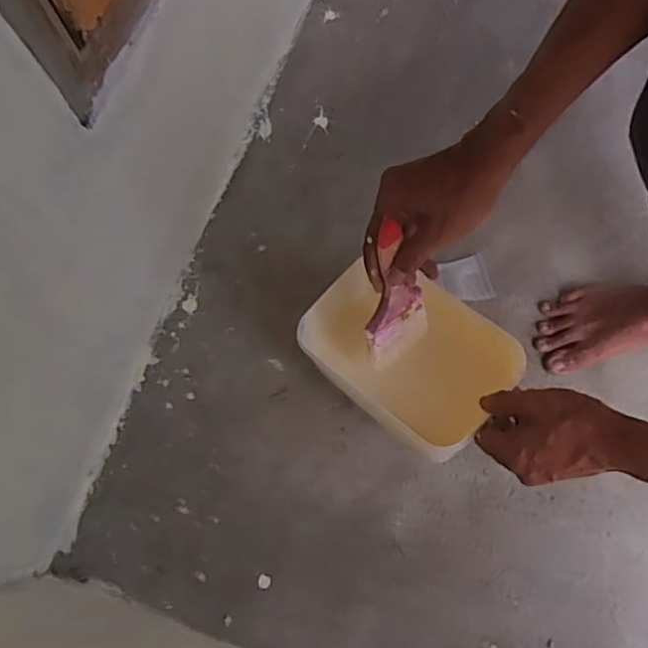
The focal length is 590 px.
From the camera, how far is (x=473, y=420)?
595 mm

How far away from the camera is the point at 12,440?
0.501 metres

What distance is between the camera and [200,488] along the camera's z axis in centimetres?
66.0

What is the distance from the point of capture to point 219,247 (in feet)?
2.334

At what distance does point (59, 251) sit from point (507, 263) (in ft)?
1.747

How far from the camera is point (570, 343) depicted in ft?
2.239

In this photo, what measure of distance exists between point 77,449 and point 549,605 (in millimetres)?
523

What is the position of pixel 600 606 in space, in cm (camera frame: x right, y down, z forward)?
(29.7, 30.4, 63.7)

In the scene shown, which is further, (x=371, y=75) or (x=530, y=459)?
(x=371, y=75)

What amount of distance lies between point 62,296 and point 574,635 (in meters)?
0.612

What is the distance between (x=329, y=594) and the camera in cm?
64.1

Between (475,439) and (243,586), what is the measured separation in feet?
1.002

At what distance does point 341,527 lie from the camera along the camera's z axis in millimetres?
658

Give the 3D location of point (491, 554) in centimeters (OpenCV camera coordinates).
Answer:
(18.3, 25.1, 64.8)

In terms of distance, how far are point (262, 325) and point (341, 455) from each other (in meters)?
0.175

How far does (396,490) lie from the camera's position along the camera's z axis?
66.4 cm

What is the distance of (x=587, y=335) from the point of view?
0.679 meters

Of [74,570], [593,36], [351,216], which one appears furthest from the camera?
[351,216]

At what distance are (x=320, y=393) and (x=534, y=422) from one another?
284 millimetres

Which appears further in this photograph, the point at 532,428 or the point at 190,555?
the point at 190,555

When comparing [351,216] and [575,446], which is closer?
[575,446]

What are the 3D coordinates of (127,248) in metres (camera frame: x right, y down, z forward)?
(-0.191, -0.073, 0.576)

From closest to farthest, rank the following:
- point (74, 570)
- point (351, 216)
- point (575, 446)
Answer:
point (575, 446), point (74, 570), point (351, 216)
